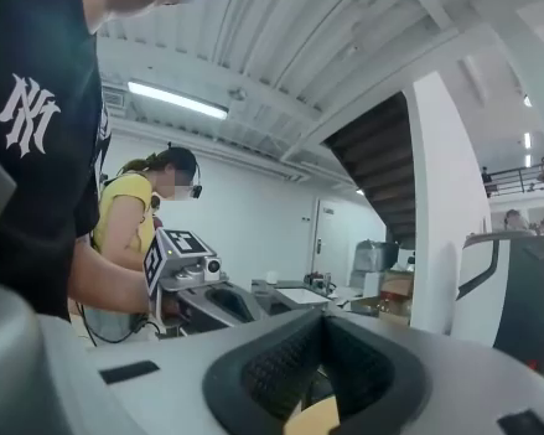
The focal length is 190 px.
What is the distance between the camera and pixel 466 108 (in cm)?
276.3

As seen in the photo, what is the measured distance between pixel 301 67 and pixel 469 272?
223.8 cm

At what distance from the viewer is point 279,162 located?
3297 millimetres

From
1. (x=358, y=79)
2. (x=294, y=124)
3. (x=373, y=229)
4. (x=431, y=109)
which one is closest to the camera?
(x=431, y=109)

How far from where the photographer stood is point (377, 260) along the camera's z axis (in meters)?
2.068

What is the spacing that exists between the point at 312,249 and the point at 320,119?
8.485 feet

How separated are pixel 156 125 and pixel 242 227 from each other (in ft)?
7.523

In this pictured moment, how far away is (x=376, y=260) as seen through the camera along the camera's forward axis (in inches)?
81.99

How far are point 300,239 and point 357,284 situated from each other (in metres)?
1.687

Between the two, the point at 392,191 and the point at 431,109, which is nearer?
the point at 431,109

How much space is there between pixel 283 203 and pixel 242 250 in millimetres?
1185

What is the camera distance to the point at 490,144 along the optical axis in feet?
9.909

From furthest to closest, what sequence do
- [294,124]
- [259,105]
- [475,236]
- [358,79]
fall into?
[294,124] > [259,105] > [358,79] > [475,236]

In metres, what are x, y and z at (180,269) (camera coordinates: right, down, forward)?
(-0.121, 0.067, 0.240)

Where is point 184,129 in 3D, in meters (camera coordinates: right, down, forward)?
(-1.586, -1.495, 3.088)

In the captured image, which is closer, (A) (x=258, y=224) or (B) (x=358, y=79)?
(B) (x=358, y=79)

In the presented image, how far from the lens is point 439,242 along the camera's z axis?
2.985 ft

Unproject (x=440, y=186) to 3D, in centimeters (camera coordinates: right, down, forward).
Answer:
(120.8, -23.3, 99.2)

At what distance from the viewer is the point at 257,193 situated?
3.530 metres

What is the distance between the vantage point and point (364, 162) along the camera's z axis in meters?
2.328

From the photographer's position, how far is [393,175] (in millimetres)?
2113

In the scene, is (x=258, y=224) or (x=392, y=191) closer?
(x=392, y=191)

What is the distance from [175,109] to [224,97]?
3.094 feet
